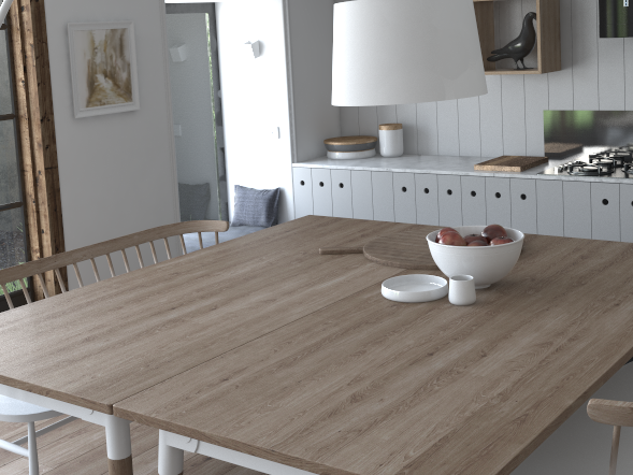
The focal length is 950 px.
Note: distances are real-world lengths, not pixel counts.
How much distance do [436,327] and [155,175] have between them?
2.80 m

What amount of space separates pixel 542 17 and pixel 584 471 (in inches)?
133

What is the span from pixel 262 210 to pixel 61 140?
1840mm

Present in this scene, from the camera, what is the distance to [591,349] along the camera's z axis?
248cm

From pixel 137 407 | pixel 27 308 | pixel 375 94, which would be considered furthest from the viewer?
pixel 27 308

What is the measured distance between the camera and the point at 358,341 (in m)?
2.65

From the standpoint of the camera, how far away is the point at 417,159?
6.01 metres

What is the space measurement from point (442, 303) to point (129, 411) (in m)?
1.08

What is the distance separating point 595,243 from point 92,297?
1.84 metres

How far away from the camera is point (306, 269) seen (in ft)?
11.3

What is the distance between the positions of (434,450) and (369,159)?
4271mm

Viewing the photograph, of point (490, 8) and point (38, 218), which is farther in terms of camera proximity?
point (490, 8)

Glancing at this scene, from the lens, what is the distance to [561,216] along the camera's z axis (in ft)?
16.8

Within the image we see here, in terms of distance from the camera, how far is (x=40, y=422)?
418cm

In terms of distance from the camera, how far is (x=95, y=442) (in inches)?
156

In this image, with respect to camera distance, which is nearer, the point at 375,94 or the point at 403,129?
the point at 375,94

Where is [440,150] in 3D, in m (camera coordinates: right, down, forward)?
(0.80, -0.56, 6.13)

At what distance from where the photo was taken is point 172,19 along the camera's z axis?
599 centimetres

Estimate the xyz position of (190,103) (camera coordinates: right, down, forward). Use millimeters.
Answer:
(-830, -879, 6195)

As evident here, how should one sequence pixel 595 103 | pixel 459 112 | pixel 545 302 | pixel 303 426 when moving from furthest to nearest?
1. pixel 459 112
2. pixel 595 103
3. pixel 545 302
4. pixel 303 426

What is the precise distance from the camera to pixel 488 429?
2.05 m

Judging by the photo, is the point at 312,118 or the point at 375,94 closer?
the point at 375,94

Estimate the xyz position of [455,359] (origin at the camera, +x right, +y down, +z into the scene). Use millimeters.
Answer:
(356, 308, 2472)
